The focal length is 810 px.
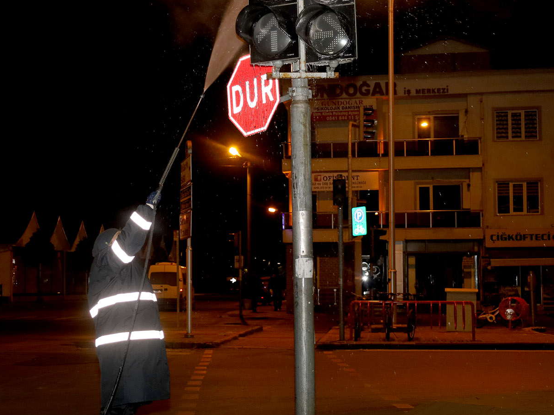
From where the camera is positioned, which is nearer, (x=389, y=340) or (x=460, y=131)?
(x=389, y=340)

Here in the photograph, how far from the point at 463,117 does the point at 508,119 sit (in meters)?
2.13

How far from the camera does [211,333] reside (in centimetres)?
2197

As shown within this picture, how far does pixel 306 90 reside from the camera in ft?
20.2

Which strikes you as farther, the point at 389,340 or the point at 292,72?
the point at 389,340

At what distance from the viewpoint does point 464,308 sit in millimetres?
22233

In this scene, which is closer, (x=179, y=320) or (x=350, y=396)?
(x=350, y=396)

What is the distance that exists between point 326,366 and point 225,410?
17.7 ft

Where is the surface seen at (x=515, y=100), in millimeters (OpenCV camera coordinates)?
(11534, -5211, 40478)

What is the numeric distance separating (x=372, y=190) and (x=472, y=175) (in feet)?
15.9

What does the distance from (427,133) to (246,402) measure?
3263cm

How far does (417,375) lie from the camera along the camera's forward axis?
13131mm

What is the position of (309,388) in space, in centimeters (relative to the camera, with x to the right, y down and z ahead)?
(23, 132, 589)

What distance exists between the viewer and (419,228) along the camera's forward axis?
39915mm

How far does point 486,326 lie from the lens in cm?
2738

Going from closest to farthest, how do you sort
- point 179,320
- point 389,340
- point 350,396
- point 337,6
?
point 337,6 → point 350,396 → point 389,340 → point 179,320

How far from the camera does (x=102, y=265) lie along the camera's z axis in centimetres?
616

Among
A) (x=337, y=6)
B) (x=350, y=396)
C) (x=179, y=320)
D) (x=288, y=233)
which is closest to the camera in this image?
(x=337, y=6)

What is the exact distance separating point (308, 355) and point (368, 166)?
35.2 m

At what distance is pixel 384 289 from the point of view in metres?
36.5

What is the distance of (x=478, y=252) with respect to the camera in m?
40.1

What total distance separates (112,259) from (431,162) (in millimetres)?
35312

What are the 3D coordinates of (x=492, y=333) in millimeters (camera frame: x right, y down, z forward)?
(5842, 3436, 22513)
